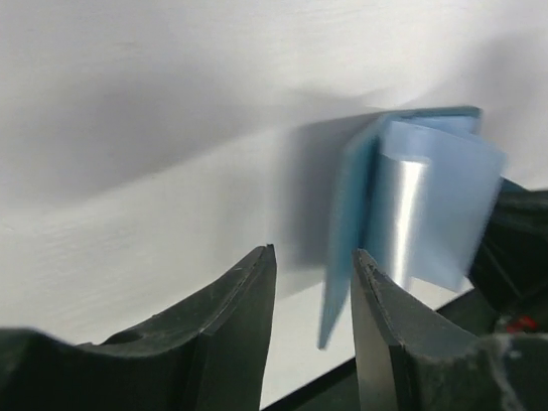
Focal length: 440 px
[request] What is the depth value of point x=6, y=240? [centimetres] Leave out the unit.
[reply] 16.9
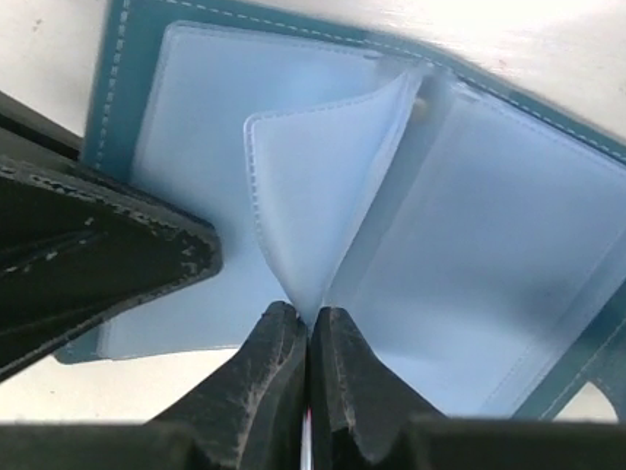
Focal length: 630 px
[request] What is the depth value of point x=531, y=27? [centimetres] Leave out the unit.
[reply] 15.6
